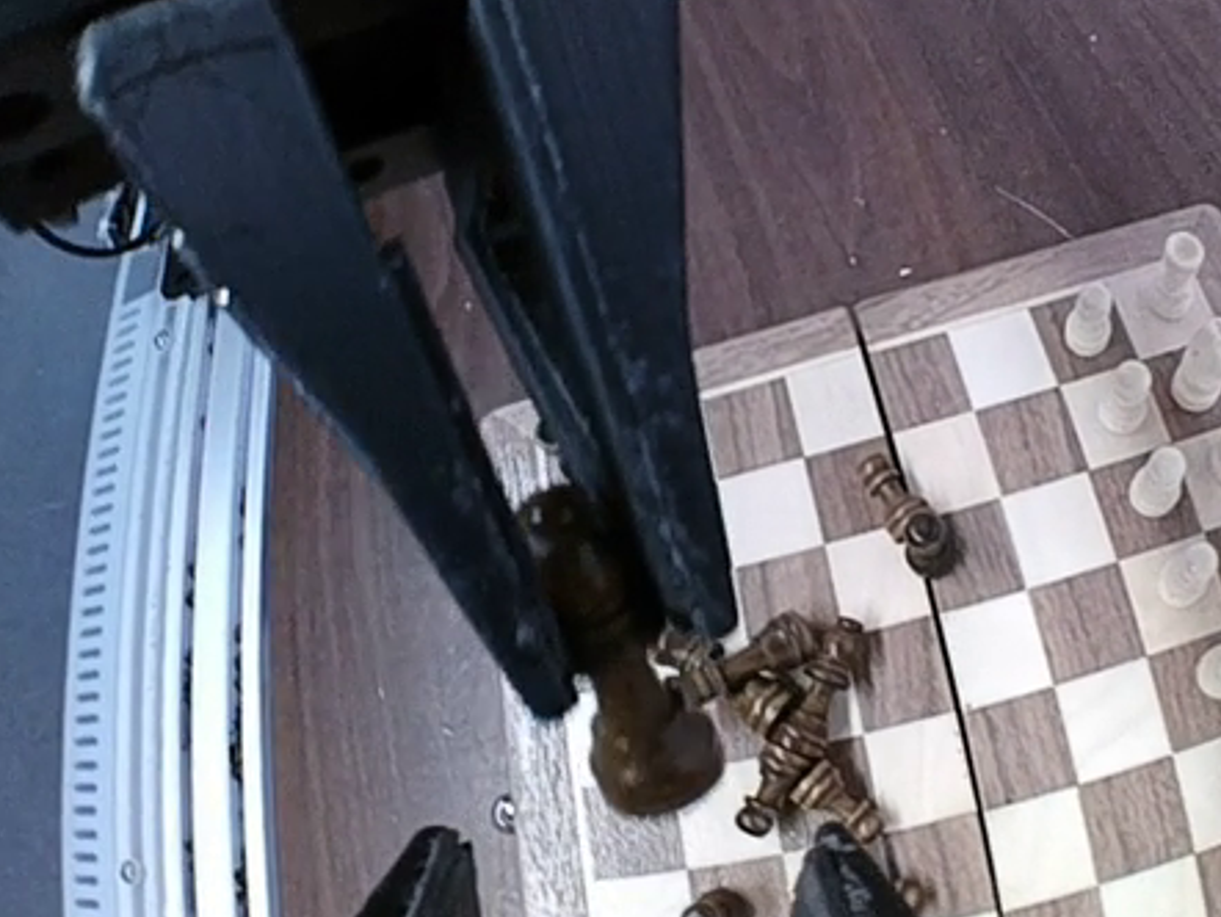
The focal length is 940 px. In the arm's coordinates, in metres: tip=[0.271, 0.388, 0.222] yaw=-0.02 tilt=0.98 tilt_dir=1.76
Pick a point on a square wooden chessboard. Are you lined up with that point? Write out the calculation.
Square wooden chessboard: at (1078, 802)
Where the gripper would land, going straight down: (825, 860)
Offset right in the picture ≈ 0.077 m
Offset up in the picture ≈ 0.007 m
Picture right, in the arm's axes = (cos(yaw), sin(yaw)) = (cos(-0.02), sin(-0.02)) = (1.000, -0.020)
Picture up, in the arm's axes = (-sin(yaw), cos(yaw)) = (0.020, 1.000)
Move = offset right × picture right + offset up × picture up = 0.077 × (1.000, -0.020) + 0.007 × (0.020, 1.000) = (0.077, 0.005) m
New position = tip + move = (0.271, 0.388) + (0.077, 0.005) = (0.348, 0.393) m
Distance to move = √(0.077² + 0.005²) = 0.077 m
Lined up (within 0.02 m)? 0.077 ≥ 0.02, so no
